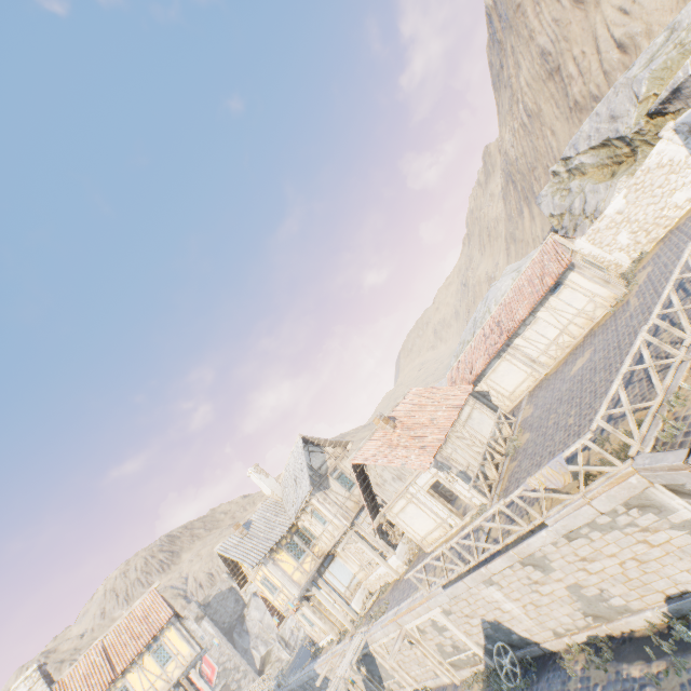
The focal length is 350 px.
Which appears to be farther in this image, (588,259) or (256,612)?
(256,612)

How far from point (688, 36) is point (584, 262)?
38.8 ft

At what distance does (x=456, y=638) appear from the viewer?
14.1m

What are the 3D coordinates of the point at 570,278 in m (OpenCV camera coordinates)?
(11.75, -3.52, 18.03)

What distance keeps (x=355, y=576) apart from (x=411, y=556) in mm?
5498

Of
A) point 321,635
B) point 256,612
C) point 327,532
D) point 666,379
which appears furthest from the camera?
point 256,612

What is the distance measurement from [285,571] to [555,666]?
15.6 m

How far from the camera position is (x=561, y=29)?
42781mm

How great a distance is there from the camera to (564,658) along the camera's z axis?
35.7ft

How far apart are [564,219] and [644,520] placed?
75.1 ft

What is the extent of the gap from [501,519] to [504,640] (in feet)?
14.0

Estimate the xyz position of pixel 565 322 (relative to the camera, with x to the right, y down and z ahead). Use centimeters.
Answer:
(1205, -127, 1895)

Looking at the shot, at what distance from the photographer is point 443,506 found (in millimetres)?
16469

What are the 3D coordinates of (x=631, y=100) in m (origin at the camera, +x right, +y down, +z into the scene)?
(15.76, -13.49, 19.06)

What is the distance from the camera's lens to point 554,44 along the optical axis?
44.4m

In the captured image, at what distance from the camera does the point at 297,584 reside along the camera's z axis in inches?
847

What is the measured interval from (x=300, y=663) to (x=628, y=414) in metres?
36.5

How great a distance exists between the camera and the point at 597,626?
33.1 feet

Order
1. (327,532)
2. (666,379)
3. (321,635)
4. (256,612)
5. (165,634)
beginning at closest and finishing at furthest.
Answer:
1. (666,379)
2. (327,532)
3. (165,634)
4. (321,635)
5. (256,612)

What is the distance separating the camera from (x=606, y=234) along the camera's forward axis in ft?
62.5

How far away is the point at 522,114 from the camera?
55.9 metres

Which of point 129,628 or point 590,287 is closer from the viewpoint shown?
point 590,287

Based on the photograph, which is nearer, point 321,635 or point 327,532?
point 327,532
